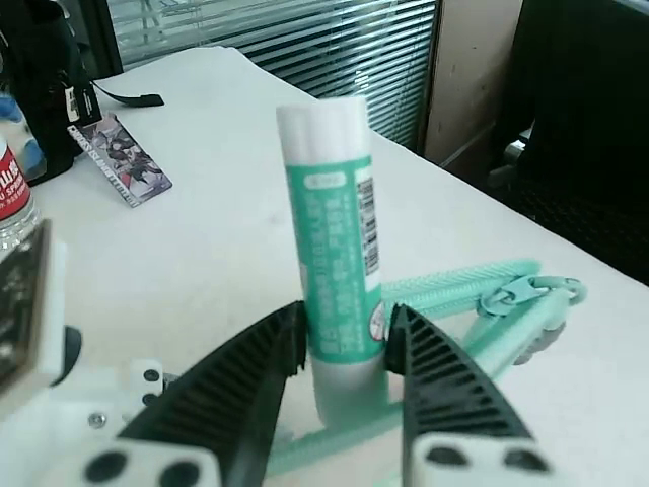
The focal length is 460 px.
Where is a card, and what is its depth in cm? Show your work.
Position in the image: (129, 167)
Edges: (102, 171), (136, 142)
Size in pixels = √((136 − 102)² + (171 − 142)²) = 45 px
Real size ≈ 4.3 cm
Distance = focal length × real size / size in pixels = 460 × 4.3 / 45 = 44.0 cm
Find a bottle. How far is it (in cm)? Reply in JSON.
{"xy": [18, 212], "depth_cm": 38.1}
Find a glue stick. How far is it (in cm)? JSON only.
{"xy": [320, 222], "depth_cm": 11.9}
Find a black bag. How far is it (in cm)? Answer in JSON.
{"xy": [46, 76], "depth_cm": 41.6}
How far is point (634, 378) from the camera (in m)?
0.349
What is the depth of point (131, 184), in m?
0.429
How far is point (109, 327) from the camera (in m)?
0.335
